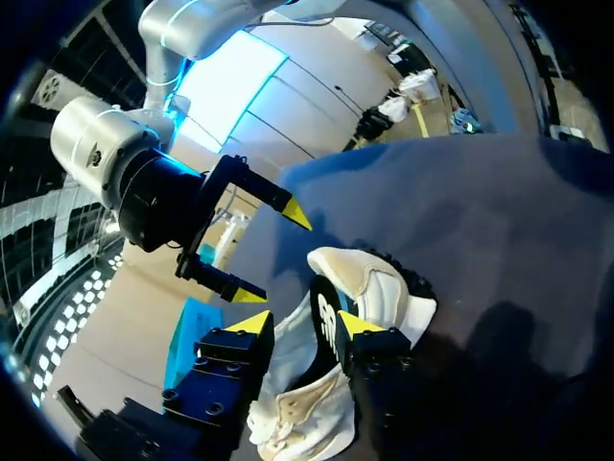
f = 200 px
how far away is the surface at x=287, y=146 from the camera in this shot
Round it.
199 centimetres

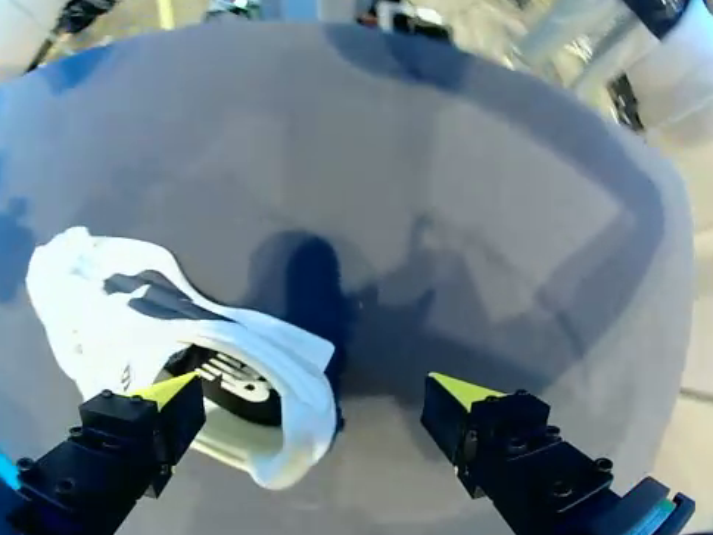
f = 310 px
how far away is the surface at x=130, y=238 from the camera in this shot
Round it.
22 centimetres

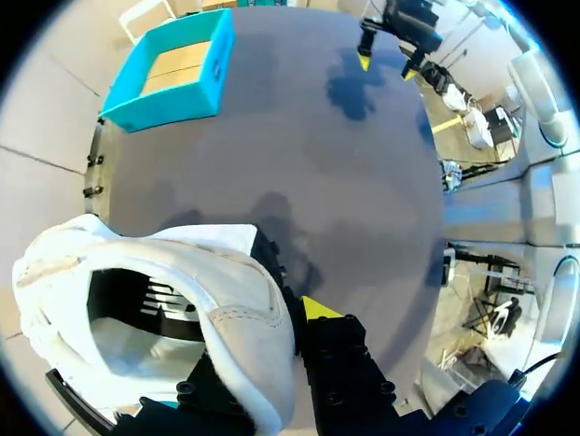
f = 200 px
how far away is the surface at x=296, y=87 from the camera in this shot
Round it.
44 centimetres

